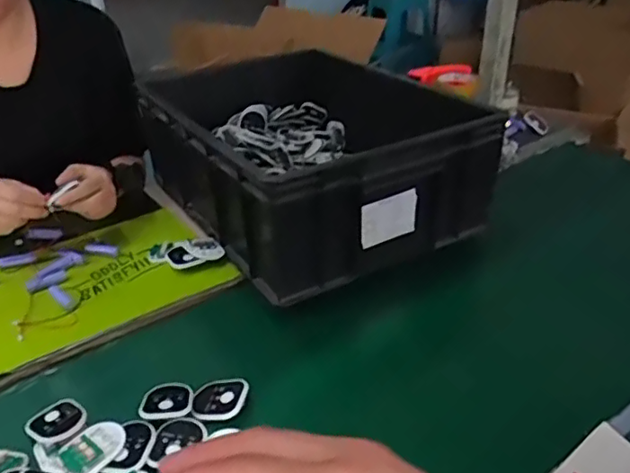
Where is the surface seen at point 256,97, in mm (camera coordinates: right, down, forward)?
(-114, -269, 1168)

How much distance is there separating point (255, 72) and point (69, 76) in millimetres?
338

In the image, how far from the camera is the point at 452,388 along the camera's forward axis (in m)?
0.773

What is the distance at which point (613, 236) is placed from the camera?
112.4 centimetres

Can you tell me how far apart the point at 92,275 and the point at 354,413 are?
39.0cm

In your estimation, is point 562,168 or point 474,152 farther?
point 562,168

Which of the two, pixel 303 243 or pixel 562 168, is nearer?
pixel 303 243

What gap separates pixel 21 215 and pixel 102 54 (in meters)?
0.372

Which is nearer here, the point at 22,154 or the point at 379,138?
the point at 22,154

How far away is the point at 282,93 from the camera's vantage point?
45.21 inches

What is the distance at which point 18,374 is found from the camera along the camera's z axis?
0.637m

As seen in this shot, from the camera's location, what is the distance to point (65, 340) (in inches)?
27.42

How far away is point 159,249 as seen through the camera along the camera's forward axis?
835 mm

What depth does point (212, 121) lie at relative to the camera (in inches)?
47.12

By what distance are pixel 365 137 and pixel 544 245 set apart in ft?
1.446

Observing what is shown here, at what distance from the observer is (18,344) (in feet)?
2.182

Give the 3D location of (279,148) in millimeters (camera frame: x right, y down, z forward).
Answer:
(-58, -142, 975)

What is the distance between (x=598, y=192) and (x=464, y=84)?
346 mm

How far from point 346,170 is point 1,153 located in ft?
1.958

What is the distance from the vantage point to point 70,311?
0.721 meters

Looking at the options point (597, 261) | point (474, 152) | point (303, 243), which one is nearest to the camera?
point (303, 243)

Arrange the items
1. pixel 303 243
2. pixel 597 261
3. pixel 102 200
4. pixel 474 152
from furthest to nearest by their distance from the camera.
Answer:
pixel 597 261 → pixel 102 200 → pixel 474 152 → pixel 303 243

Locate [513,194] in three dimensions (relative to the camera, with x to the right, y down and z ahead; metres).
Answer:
(0.372, -0.078, 1.157)
